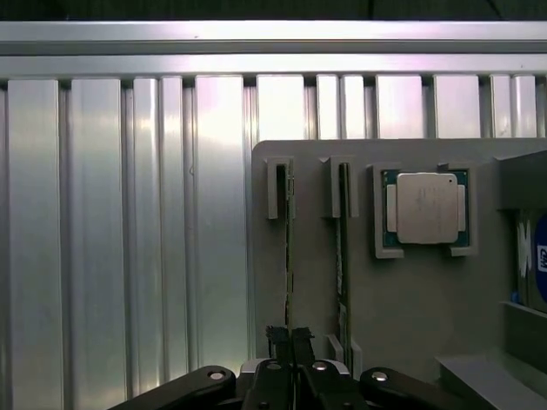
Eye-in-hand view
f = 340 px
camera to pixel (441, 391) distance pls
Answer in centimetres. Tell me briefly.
Measured from the camera, pixel (441, 391) is 9.3 centimeters away.
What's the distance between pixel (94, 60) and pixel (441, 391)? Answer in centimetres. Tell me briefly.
In the real scene, pixel (94, 60) and pixel (441, 391) are separated by 25.3 centimeters, point to point.
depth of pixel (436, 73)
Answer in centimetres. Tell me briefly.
Seen from the camera, pixel (436, 73) lies at a depth of 23.3 centimeters.
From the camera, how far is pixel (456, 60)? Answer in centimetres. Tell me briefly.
The distance from the camera to pixel (456, 60) is 23.3 centimeters.
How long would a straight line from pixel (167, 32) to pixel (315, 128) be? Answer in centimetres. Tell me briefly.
Pixel (315, 128) lies at a distance from pixel (167, 32) of about 11.5 centimeters.
